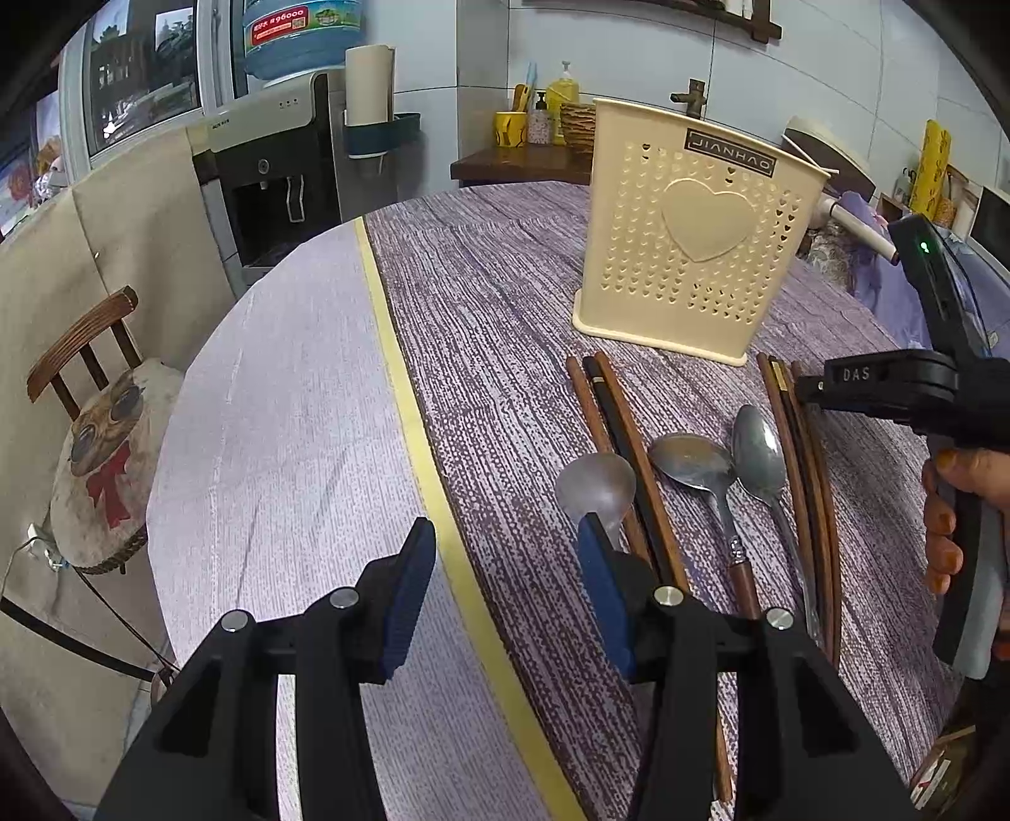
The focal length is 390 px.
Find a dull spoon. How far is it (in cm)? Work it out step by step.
Position in the image: (594, 487)
Endpoints: (559, 473), (632, 509)
Apparent span = √((632 − 559)² + (509 − 473)²) = 81 px
True span ≈ 3.7 cm
Depth = focal length × true span ÷ apparent span = 390 × 3.7 ÷ 81 = 17.8 cm
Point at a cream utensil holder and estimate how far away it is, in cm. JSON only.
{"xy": [695, 247], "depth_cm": 18.6}
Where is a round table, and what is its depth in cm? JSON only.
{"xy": [480, 266], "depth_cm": 31.2}
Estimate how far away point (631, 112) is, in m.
0.137
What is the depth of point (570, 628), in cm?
13.1
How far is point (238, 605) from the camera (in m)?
0.125
